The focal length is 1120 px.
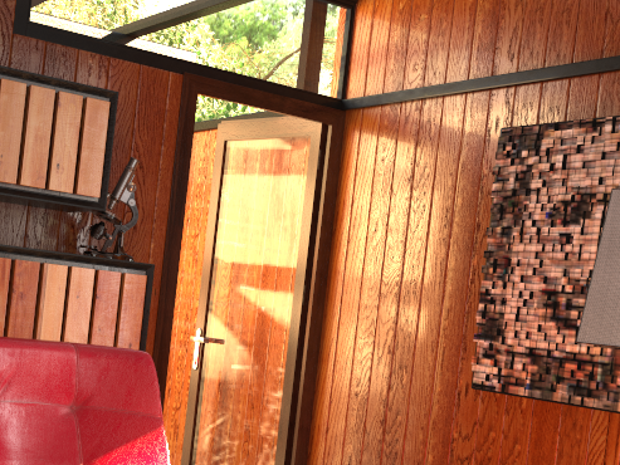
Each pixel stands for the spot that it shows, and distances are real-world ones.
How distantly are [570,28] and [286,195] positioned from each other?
1484 mm

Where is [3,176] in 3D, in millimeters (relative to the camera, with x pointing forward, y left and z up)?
(3420, 939, 170)

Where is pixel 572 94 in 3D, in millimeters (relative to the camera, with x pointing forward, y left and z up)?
(3592, -828, 430)

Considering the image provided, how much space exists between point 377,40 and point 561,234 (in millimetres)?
1355

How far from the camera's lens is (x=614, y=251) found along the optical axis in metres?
1.94

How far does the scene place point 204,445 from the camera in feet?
15.9

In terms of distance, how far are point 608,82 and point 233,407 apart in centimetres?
215

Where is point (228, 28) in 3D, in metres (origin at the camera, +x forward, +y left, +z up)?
(4.28, 0.31, 0.77)

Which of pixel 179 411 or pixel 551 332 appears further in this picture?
pixel 179 411

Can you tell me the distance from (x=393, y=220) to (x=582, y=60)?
0.98 m

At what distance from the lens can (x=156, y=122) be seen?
4.08m

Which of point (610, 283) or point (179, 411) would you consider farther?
point (179, 411)

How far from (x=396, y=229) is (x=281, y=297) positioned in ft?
2.23

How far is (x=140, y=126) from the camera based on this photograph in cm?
404

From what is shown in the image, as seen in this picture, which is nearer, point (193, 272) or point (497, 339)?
point (497, 339)

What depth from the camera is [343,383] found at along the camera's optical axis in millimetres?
4333

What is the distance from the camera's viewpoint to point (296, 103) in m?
4.42

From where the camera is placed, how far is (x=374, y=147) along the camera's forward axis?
438cm

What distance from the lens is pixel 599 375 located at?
3257 mm

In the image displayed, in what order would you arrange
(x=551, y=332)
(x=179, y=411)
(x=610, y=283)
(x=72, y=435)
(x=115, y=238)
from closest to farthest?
(x=610, y=283)
(x=72, y=435)
(x=551, y=332)
(x=115, y=238)
(x=179, y=411)

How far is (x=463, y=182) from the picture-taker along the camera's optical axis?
3942 millimetres

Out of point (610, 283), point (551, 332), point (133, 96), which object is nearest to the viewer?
point (610, 283)

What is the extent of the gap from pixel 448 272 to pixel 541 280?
1.67 feet
